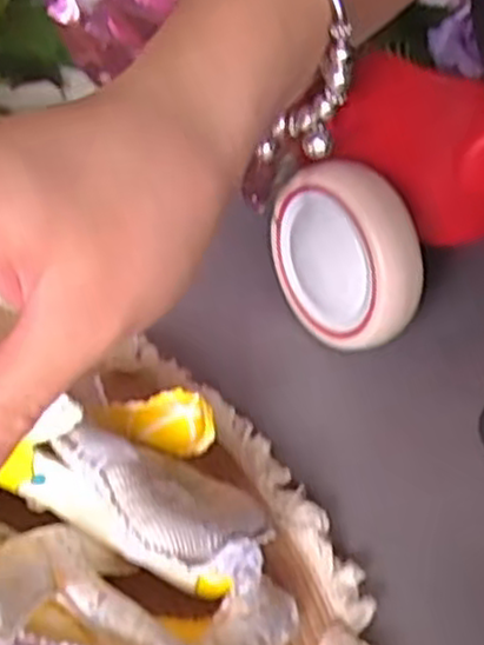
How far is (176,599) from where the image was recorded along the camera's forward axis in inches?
20.37

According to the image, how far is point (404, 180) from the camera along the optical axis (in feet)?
2.242

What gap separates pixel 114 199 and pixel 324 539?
41.5cm

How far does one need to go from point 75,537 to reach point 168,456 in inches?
3.30

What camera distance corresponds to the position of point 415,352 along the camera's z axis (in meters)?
0.733

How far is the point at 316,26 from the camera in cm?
26.5

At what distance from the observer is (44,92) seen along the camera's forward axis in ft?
3.081

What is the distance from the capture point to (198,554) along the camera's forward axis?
45.7cm

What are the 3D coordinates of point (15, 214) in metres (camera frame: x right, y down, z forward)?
(-0.053, -0.025, 0.201)

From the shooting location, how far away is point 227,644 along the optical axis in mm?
482

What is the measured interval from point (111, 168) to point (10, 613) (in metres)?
0.268

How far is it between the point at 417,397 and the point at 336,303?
10.7 cm

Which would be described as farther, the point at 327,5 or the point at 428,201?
the point at 428,201

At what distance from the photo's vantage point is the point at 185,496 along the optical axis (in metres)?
0.534

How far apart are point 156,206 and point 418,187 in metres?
0.505

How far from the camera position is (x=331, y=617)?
547mm

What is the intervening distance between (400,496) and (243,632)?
22.6cm

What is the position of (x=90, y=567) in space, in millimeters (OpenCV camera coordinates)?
(-88, 143, 490)

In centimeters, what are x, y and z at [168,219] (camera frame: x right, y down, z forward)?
(-1.9, -2.6, 22.0)

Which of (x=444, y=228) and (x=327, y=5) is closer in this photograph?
(x=327, y=5)
